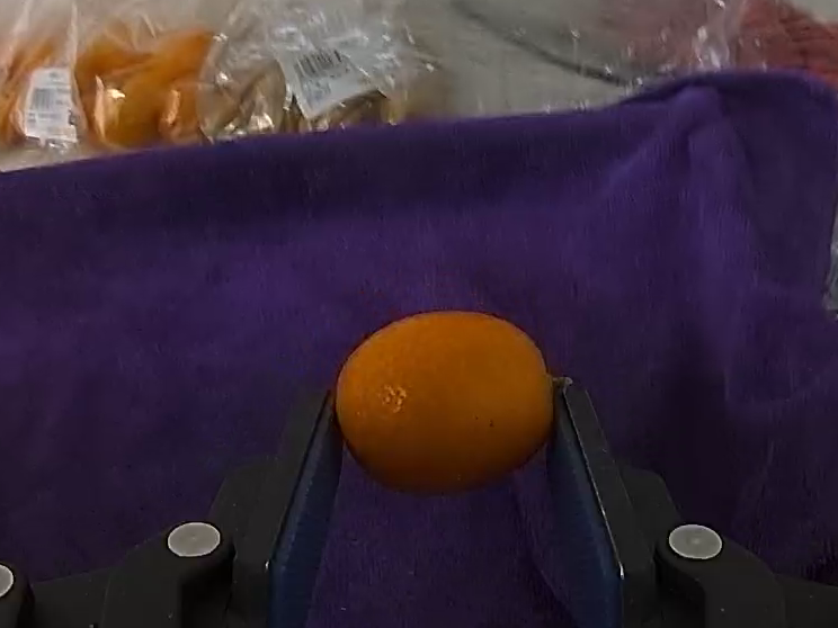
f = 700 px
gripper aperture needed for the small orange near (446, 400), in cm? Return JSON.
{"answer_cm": 3.4}
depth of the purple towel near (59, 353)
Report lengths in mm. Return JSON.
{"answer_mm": 212}
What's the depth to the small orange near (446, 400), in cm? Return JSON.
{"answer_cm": 10.3}
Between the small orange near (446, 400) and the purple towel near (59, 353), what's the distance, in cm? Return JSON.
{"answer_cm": 17.4}
